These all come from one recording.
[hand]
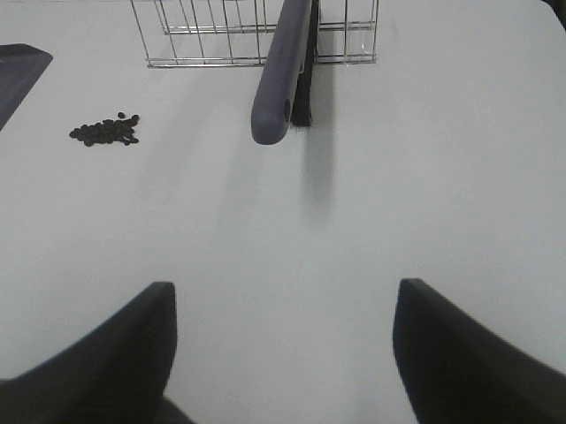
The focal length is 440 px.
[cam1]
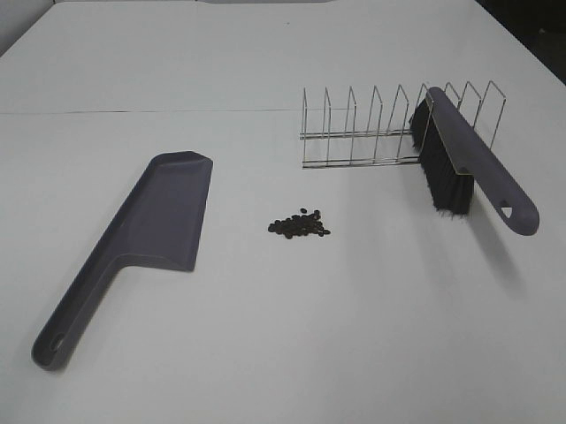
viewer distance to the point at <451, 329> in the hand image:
8.9 cm
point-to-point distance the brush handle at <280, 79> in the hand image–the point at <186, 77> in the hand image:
26.2 cm
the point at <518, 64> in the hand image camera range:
53.8 cm
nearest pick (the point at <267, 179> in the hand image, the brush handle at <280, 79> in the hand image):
the brush handle at <280, 79> in the hand image
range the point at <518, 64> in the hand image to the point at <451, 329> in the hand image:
54.6 cm
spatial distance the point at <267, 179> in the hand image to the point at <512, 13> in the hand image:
43.3 cm
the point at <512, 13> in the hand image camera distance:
61.0 cm
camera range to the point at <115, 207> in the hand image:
43.7 cm
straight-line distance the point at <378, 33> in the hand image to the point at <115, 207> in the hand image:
41.1 cm
